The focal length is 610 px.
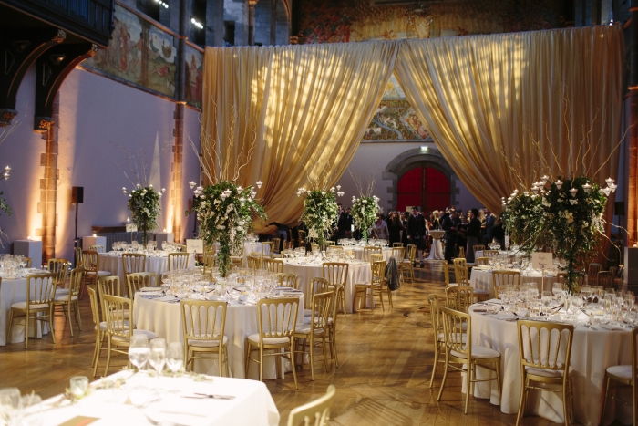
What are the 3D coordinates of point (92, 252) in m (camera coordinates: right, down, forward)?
(-3.60, 0.62, 9.77)

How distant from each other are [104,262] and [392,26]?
13.3 meters

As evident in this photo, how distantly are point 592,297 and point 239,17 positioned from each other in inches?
620

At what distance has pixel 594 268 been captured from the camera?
420 inches

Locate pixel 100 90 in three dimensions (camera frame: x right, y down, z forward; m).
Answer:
(-4.40, -2.46, 12.37)

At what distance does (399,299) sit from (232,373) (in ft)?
19.0

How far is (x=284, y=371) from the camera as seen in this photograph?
233 inches

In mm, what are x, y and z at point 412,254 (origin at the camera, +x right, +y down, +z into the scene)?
(1953, 876, 12828)

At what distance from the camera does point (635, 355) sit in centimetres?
441

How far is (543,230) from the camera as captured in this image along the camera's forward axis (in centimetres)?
601

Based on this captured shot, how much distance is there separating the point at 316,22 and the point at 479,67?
7.72 meters

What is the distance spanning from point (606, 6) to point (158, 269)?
13600mm

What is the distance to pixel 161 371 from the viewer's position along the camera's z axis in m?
2.92

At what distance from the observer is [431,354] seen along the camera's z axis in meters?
6.86

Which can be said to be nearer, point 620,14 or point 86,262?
point 86,262

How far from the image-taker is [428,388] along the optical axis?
220 inches

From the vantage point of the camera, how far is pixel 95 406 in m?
2.59

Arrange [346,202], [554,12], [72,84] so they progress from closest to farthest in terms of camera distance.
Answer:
[72,84] → [554,12] → [346,202]

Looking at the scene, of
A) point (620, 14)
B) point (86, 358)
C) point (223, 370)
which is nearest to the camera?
point (223, 370)

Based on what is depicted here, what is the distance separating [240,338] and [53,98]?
722cm

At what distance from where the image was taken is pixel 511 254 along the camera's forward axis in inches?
425

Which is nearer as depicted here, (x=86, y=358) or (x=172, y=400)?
(x=172, y=400)

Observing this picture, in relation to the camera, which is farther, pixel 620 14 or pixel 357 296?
pixel 620 14
